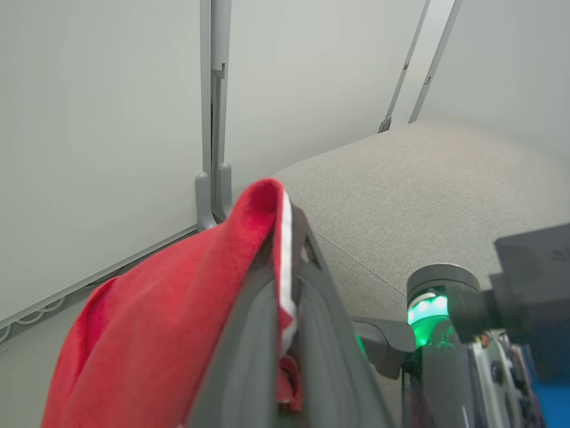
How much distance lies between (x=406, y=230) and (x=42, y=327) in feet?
2.548

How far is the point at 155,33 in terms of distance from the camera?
1.675 ft

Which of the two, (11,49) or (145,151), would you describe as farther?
(145,151)

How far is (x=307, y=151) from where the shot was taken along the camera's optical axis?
1.104 m

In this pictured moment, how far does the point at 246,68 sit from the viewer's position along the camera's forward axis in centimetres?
70.1

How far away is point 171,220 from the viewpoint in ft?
2.499

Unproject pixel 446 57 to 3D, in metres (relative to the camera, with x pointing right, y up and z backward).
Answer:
(0.714, 0.689, -1.222)

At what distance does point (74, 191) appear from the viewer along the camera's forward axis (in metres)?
0.543

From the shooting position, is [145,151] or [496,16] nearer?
[145,151]

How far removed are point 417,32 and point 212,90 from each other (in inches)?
44.26

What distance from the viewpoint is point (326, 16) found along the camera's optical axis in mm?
810

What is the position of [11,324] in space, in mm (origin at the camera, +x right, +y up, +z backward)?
(-593, -240, -626)

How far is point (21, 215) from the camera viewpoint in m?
0.496

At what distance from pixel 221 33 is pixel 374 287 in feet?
1.931

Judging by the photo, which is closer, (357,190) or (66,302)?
(357,190)

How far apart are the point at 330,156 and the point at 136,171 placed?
1.415 feet

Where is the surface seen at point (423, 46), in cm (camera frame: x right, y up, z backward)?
(63.2, 77.1, -127.3)

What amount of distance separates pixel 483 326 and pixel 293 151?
98.8 centimetres

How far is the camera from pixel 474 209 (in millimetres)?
531

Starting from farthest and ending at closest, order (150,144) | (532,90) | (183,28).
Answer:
(532,90), (150,144), (183,28)

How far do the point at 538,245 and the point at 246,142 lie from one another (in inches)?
32.03

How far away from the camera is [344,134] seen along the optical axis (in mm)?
1261

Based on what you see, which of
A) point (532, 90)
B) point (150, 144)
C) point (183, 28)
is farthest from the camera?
point (532, 90)
